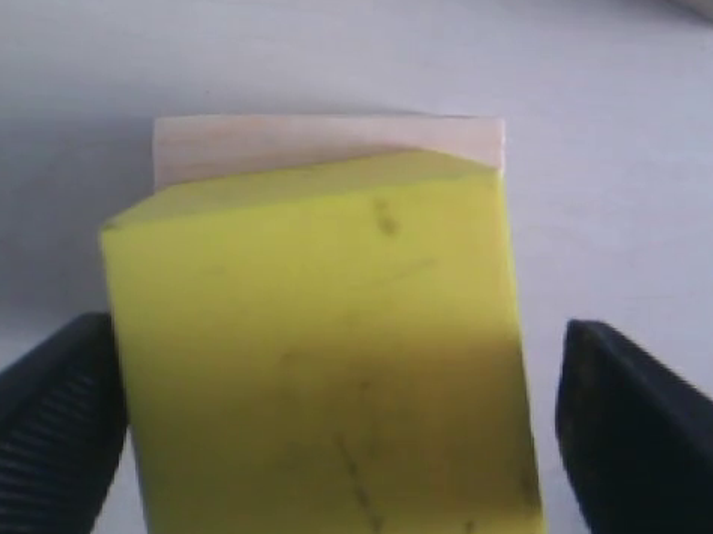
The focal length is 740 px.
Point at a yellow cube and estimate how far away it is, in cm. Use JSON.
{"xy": [319, 360], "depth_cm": 11.0}
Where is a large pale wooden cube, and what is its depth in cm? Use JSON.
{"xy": [319, 140], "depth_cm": 16.7}
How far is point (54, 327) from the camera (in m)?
0.243
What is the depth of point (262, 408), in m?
0.111
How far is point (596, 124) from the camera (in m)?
0.251
